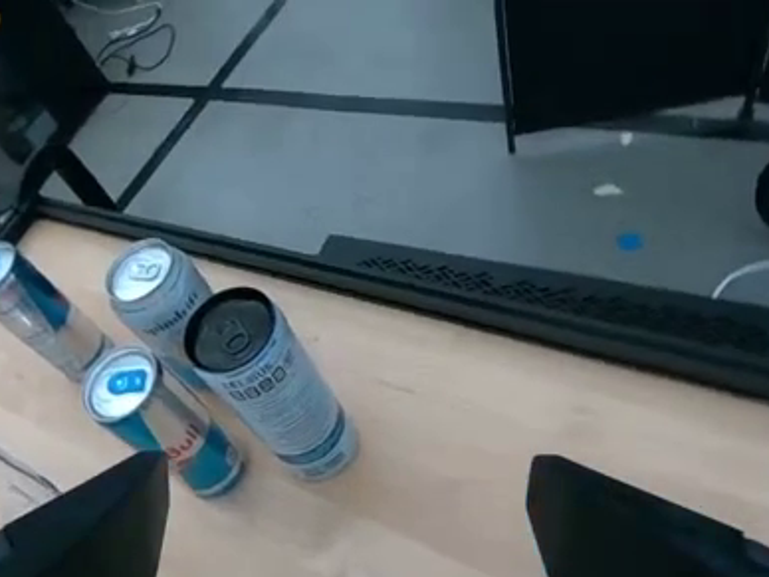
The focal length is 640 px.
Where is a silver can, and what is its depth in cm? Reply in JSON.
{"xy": [2, 284], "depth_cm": 48.7}
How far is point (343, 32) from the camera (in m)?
2.314
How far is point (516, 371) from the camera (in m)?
0.444
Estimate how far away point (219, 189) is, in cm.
209.8
